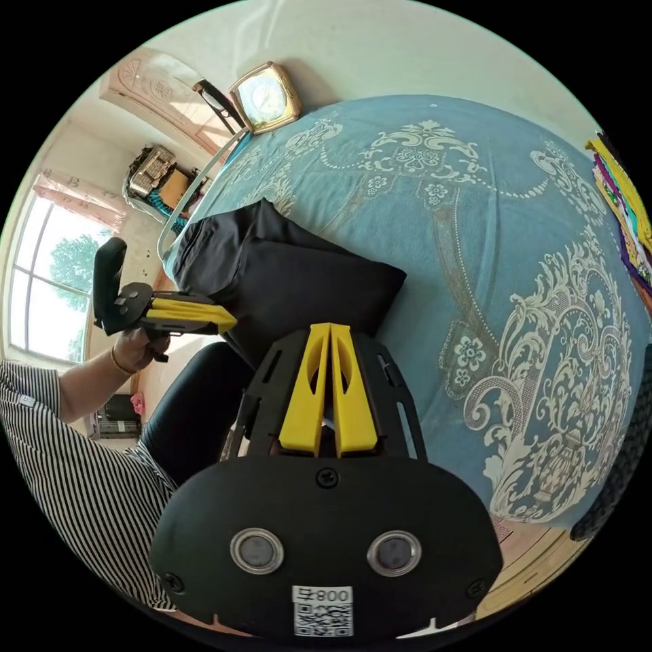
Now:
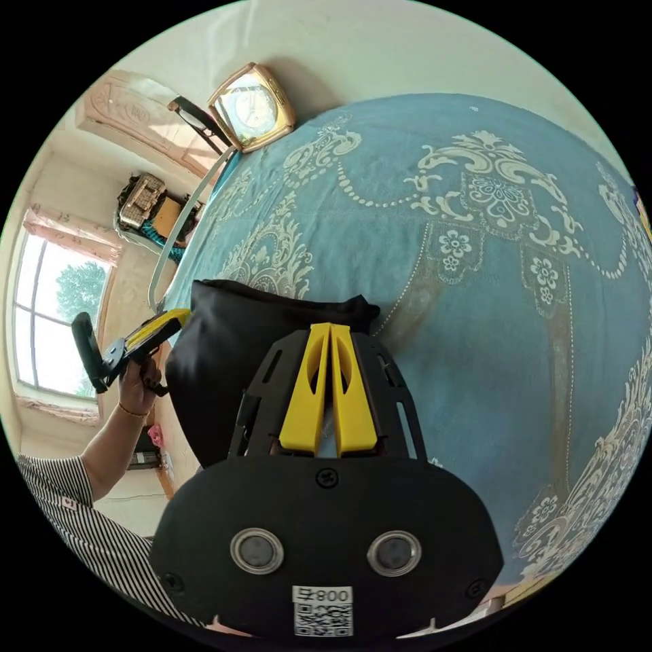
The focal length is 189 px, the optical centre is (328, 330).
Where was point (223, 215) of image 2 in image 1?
[234, 180]
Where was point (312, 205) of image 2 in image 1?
[300, 170]
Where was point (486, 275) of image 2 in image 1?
[392, 194]
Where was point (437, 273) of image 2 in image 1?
[363, 196]
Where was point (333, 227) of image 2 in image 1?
[310, 181]
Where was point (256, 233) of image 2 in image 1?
[259, 189]
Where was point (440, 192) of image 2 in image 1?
[378, 158]
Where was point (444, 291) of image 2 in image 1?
[365, 203]
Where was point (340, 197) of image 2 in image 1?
[319, 164]
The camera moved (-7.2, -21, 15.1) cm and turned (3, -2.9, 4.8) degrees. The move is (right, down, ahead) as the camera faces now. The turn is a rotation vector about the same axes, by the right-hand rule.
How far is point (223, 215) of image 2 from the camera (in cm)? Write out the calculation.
Same point in image 1: (234, 180)
Lens distortion: too large to triangulate
Depth by eye ≈ 62.3 cm
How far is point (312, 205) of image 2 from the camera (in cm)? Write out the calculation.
Same point in image 1: (300, 170)
Lens distortion: too large to triangulate
Depth by eye ≈ 36.7 cm
